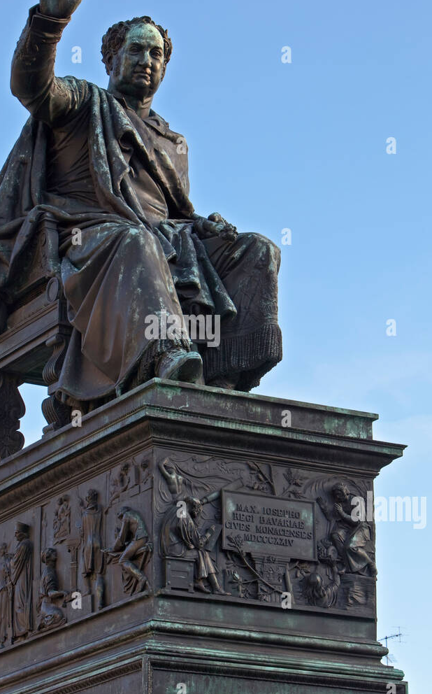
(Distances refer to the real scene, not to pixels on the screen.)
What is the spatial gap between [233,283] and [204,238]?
51 cm

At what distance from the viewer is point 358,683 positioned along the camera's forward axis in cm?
1274

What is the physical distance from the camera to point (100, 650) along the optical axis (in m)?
12.5

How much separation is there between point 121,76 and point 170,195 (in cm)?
105

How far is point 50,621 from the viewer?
13.2 meters

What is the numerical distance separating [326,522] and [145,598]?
160 cm

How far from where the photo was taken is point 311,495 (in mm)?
13171

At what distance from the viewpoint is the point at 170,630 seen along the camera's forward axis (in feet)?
39.5

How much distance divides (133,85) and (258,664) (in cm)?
512

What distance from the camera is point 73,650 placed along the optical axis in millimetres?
12782

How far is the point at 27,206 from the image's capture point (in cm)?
1476

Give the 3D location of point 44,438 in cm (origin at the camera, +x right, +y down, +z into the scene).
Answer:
(-126, 67, 1383)

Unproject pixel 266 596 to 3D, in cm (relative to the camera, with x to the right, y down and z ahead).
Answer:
(34, 167, 1268)

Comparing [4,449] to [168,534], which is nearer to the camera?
[168,534]

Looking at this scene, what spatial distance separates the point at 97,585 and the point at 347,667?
178 centimetres

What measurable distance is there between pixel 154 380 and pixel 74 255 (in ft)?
5.56

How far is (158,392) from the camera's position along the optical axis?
12.6 meters

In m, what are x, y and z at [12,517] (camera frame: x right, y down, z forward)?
(-1.53, 1.28, 14.16)

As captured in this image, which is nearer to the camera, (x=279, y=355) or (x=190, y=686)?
(x=190, y=686)

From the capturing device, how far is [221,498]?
41.7ft
